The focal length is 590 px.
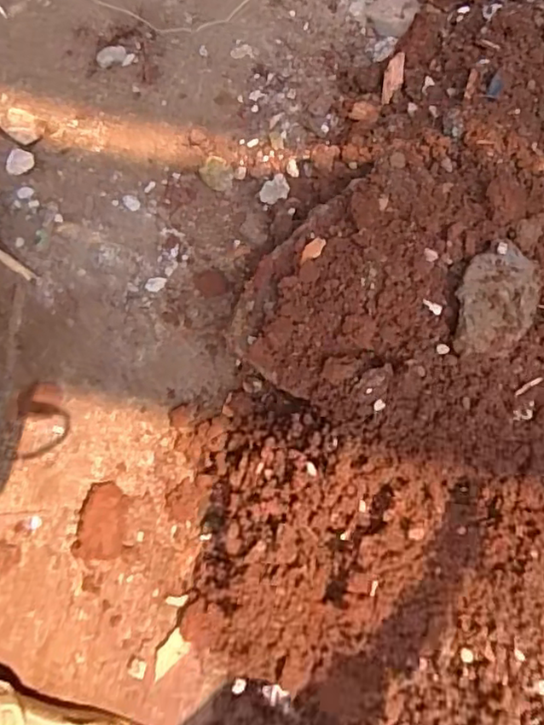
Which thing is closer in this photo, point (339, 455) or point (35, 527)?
point (339, 455)

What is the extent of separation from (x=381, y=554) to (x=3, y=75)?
640 millimetres

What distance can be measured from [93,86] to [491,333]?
52.9 centimetres

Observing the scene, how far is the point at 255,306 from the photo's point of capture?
472 mm

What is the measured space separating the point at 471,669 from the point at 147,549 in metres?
0.267

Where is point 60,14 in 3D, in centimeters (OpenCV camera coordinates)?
(-25.5, -41.8, 66.2)

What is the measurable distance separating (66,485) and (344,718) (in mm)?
284

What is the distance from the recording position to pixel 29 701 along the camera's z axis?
0.528 meters

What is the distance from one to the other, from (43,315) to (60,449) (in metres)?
0.127

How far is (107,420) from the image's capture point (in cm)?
57.9

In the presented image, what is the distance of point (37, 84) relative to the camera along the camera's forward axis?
2.153 feet

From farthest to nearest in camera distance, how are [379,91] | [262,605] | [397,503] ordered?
[379,91] → [262,605] → [397,503]

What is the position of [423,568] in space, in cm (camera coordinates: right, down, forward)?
(10.2, 12.5, 41.8)

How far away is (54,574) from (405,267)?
0.382 meters

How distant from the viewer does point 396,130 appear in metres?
0.508

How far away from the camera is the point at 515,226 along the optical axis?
16.87 inches

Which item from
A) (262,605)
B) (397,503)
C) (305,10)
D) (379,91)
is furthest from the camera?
(305,10)

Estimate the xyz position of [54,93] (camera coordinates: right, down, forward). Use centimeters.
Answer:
(-24.6, -31.0, 65.2)

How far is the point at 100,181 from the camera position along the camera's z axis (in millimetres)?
624

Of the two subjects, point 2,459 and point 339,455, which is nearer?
point 339,455

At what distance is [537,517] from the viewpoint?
1.409 ft

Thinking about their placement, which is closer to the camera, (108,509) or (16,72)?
(108,509)

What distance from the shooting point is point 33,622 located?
567 millimetres
